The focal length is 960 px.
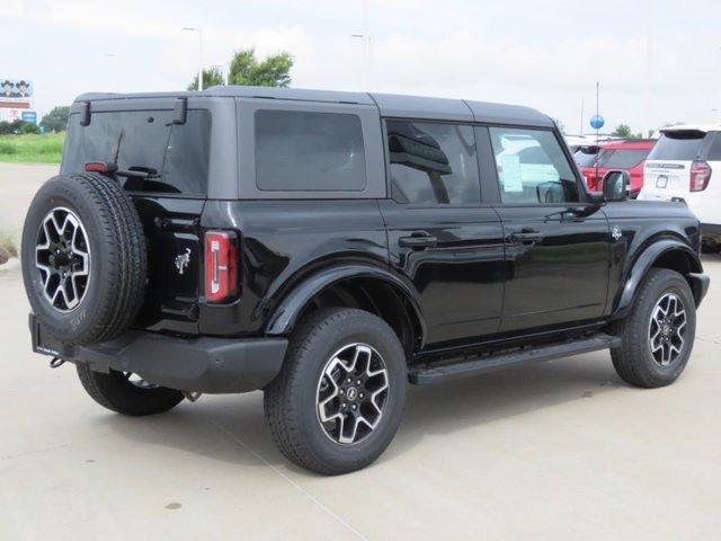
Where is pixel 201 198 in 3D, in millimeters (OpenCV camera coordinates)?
(-706, -317, 4234)

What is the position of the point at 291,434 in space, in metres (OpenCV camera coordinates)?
(-0.31, 0.74, 4.32)

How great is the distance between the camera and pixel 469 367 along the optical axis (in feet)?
16.7

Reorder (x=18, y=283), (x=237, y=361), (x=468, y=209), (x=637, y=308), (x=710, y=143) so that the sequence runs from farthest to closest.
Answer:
1. (x=710, y=143)
2. (x=18, y=283)
3. (x=637, y=308)
4. (x=468, y=209)
5. (x=237, y=361)

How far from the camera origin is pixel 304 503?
4199 mm

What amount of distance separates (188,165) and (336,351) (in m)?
1.09

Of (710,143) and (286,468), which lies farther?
(710,143)

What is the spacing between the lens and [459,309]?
16.6ft

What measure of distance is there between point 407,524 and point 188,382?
112cm

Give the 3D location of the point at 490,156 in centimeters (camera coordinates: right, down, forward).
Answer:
(73, -64, 537)

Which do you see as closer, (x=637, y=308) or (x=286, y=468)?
(x=286, y=468)

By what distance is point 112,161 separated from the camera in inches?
186

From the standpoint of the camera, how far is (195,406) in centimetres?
580

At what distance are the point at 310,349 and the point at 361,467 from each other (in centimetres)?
68

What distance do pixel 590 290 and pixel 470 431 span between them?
118 centimetres

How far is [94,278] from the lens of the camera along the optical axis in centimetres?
414

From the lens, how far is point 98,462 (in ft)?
15.6

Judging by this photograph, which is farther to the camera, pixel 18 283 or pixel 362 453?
pixel 18 283

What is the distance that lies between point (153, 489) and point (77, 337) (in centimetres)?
78

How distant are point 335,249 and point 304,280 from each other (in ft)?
0.68

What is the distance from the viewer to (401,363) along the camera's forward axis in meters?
4.73

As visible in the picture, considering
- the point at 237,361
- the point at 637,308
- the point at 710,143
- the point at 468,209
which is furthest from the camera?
the point at 710,143

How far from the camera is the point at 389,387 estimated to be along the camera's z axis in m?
4.69
